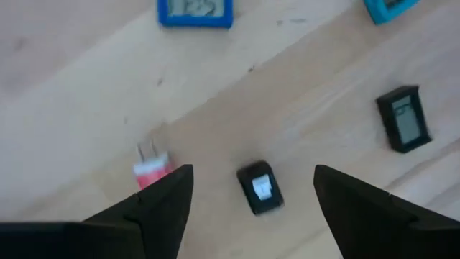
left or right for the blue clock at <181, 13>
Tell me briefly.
Left, as far as I can tell.
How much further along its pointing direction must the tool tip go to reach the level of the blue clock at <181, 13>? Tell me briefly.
Estimated 112 mm.
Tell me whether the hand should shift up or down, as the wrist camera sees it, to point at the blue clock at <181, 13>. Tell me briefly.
Should be up.
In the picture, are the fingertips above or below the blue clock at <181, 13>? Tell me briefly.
In the picture, the fingertips are below the blue clock at <181, 13>.
